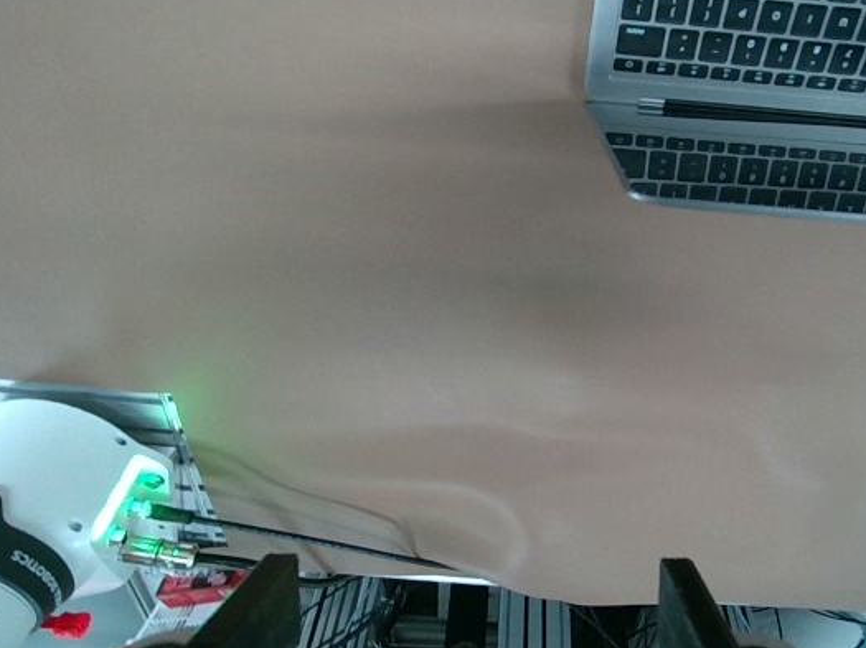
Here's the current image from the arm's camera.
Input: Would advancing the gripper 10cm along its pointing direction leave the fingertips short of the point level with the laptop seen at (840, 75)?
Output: yes
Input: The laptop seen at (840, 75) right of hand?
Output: yes
